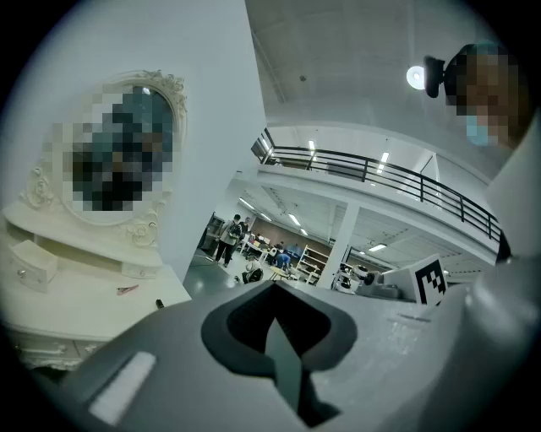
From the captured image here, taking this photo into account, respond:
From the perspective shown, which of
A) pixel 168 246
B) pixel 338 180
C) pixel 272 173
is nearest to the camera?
pixel 168 246

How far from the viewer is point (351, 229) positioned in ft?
6.56

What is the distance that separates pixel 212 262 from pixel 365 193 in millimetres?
3696

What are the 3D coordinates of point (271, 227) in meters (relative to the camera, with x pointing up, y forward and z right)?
(-0.386, 4.739, -0.006)

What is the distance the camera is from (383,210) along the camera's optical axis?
6.154 ft

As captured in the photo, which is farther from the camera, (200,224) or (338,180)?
(338,180)

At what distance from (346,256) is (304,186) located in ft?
5.21

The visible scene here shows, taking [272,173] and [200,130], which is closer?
[200,130]

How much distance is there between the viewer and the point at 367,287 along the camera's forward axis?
12.9 cm

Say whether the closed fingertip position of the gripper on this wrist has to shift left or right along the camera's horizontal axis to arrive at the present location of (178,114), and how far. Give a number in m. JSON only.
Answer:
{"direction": "left", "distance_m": 0.420}

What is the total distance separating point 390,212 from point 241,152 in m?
2.56

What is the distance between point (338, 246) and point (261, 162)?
109.22 inches

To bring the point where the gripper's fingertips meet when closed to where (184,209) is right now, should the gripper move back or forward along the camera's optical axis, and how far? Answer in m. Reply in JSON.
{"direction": "forward", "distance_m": 0.524}

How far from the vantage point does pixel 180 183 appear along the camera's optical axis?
561 mm

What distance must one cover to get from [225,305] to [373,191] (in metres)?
2.74

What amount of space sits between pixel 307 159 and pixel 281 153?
768 mm

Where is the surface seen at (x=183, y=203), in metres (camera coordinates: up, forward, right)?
(0.073, 0.614, -0.486)

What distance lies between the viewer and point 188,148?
52.0 cm

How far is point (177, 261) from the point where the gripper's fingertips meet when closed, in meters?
0.86

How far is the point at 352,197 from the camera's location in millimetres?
2159

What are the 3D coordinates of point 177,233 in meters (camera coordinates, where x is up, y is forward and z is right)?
(-0.093, 0.632, -0.544)

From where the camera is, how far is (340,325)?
0.144ft

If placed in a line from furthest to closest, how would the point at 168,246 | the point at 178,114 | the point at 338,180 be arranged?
the point at 338,180, the point at 168,246, the point at 178,114

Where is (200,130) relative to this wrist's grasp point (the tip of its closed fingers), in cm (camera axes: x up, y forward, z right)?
(50.2, 42.3, -37.4)

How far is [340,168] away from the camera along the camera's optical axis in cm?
262.2

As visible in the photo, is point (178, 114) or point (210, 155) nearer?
point (178, 114)

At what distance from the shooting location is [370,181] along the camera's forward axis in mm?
2278
